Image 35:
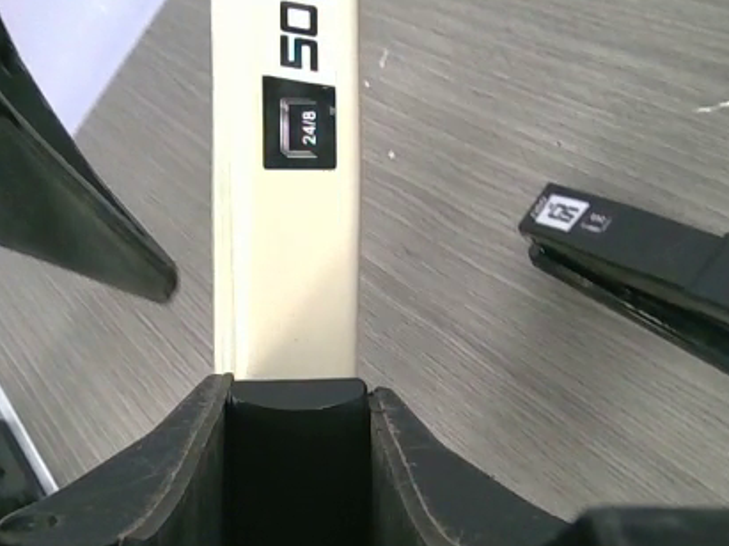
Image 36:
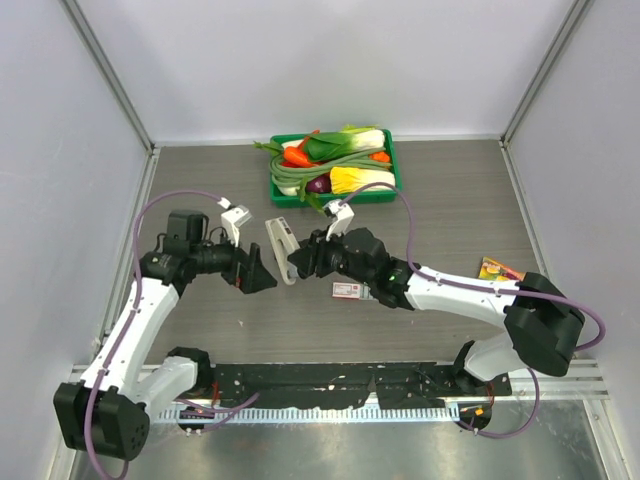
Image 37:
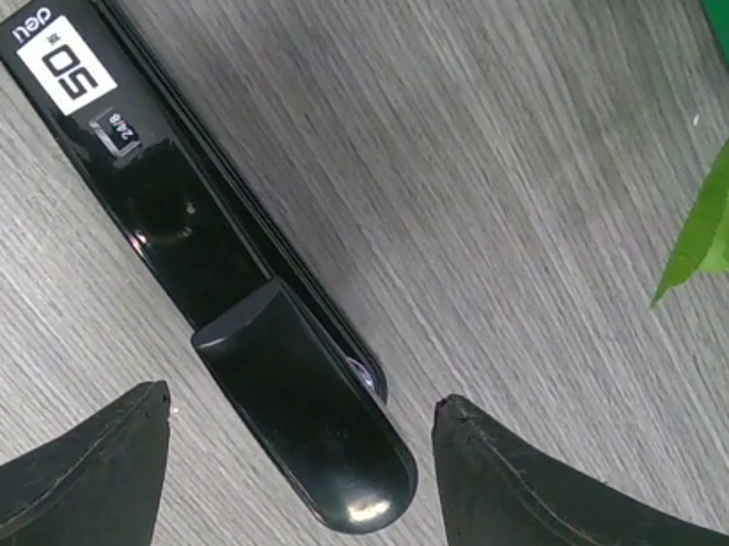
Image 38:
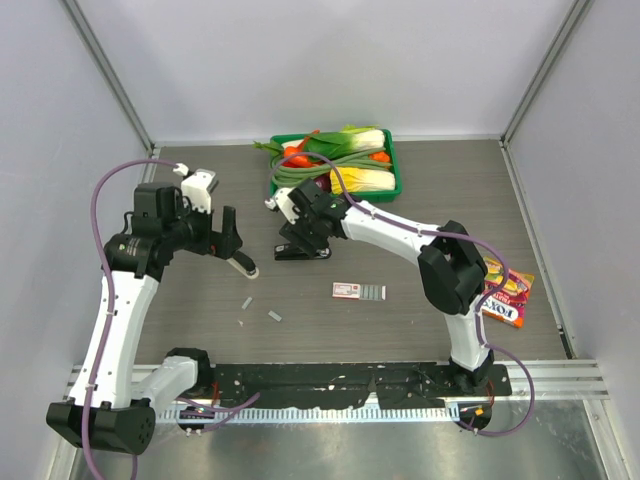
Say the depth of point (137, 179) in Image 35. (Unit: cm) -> 49.4 centimetres.
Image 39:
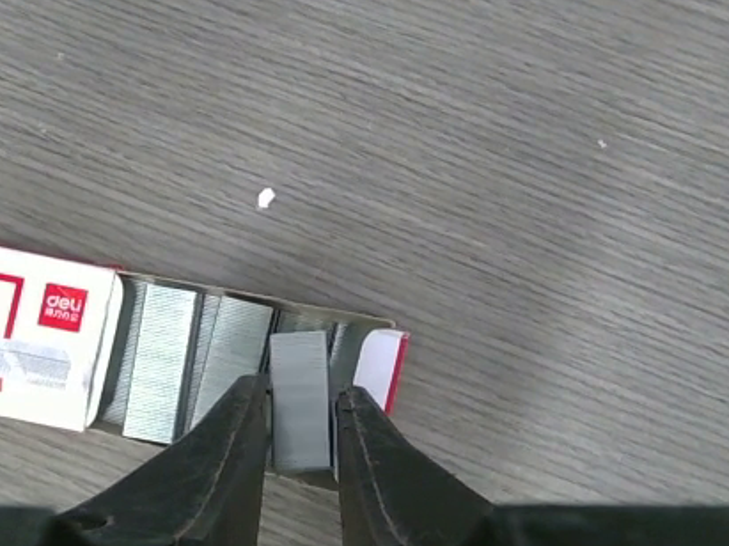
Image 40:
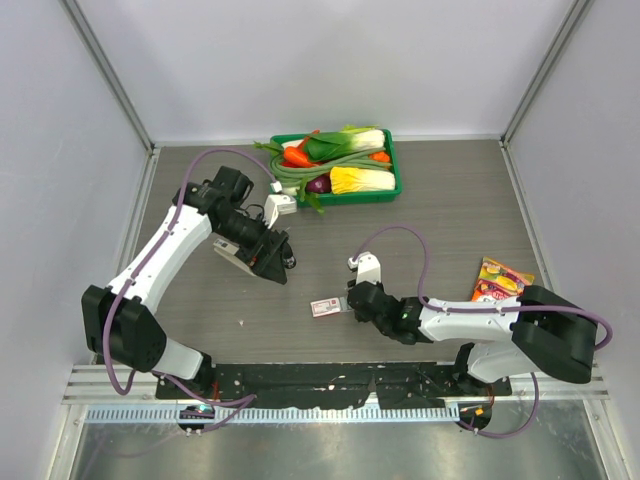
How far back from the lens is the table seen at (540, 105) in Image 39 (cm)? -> 17.3 centimetres.
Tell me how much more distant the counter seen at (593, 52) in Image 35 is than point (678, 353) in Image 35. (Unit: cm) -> 6.9 centimetres.
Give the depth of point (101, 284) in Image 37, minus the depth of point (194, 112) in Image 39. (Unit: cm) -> 2.9 centimetres.
